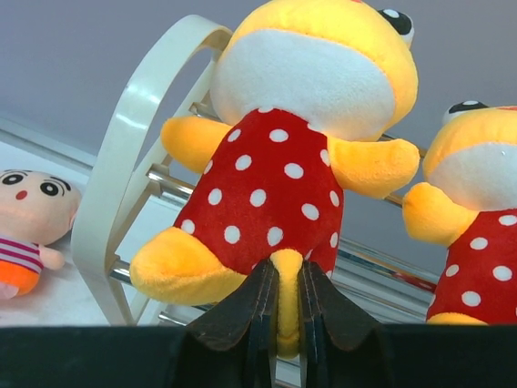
the polka-dot doll near column 314, row 76 approach depth from the gripper tips:
68mm
the polka-dot doll near column 314, row 76 side-to-side offset from the fingertips:
14mm to the right
